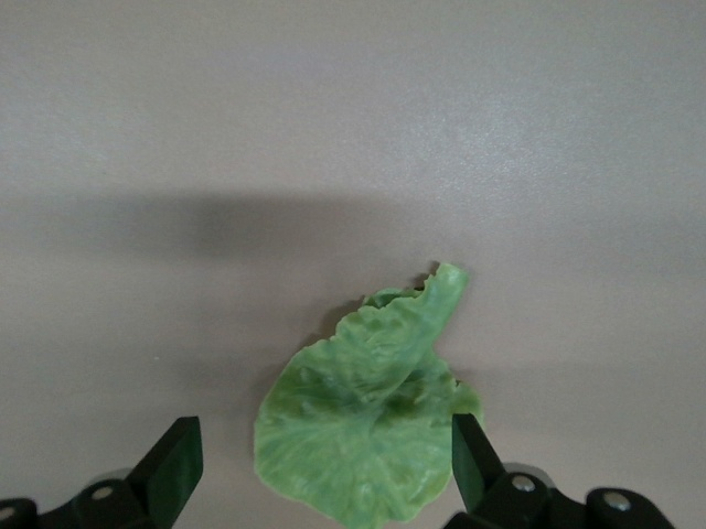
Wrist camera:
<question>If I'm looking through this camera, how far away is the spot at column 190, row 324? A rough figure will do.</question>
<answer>Around 22 centimetres.</answer>
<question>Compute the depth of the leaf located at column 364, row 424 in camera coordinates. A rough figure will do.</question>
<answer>Estimated at 21 centimetres.</answer>
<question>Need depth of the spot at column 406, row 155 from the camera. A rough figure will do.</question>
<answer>The camera is 20 centimetres from the spot at column 406, row 155.</answer>
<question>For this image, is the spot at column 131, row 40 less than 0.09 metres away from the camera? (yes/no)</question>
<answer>No</answer>
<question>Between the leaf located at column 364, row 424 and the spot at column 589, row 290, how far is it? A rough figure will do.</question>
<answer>Estimated: 13 centimetres.</answer>
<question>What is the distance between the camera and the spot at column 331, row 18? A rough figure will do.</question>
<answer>I'd estimate 19 centimetres.</answer>
